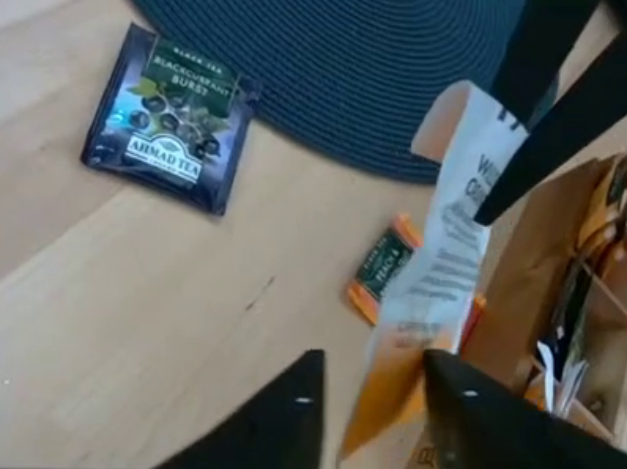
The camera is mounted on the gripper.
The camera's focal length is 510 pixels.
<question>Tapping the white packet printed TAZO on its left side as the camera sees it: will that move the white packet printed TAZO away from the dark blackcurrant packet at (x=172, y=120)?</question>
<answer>Yes.</answer>
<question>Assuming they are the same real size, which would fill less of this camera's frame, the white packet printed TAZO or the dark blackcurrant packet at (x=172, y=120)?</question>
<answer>The dark blackcurrant packet.</answer>
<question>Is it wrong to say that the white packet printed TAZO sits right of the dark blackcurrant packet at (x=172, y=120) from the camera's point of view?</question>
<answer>No.</answer>
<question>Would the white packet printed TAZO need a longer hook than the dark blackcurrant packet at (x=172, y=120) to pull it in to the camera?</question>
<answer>No.</answer>
